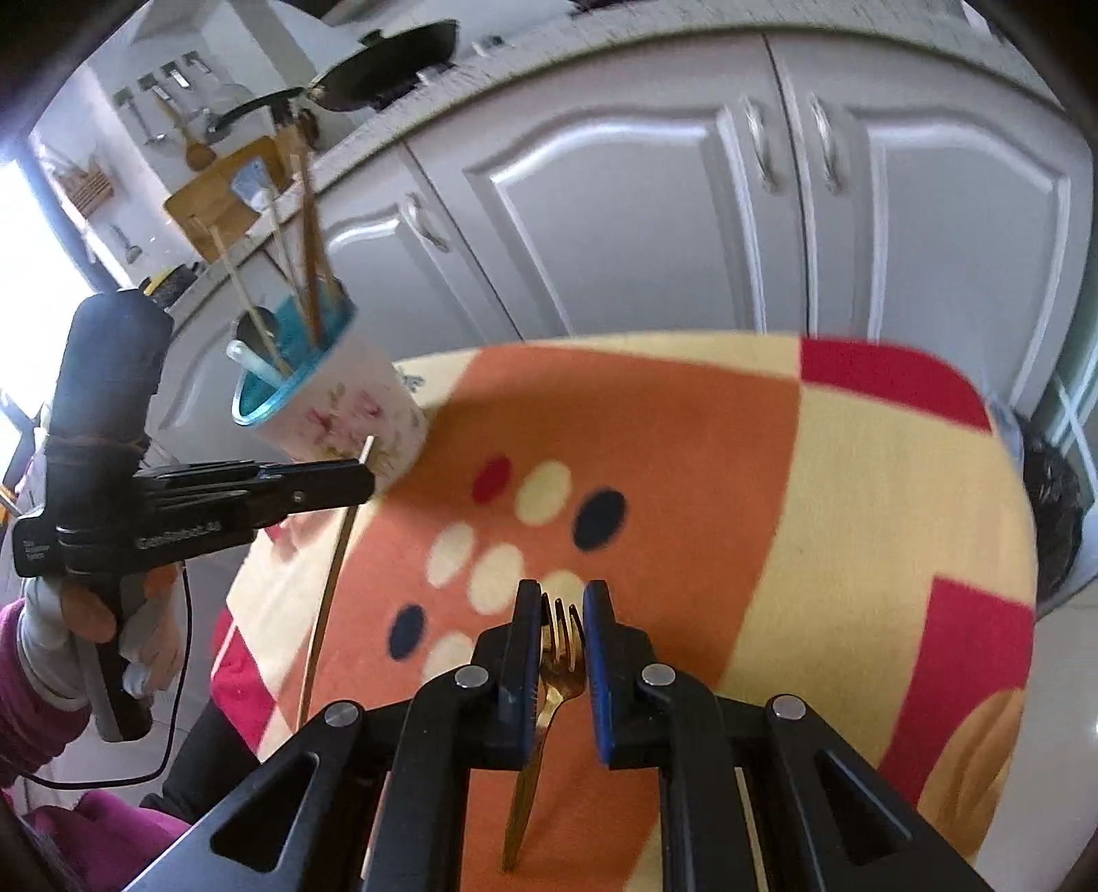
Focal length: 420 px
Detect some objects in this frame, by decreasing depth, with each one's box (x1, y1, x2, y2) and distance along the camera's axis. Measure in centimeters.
white kitchen cabinet: [148, 147, 517, 462], 62.4 cm
white kitchen cabinet: [408, 35, 806, 338], 37.0 cm
white floral cup: [233, 301, 428, 492], 24.0 cm

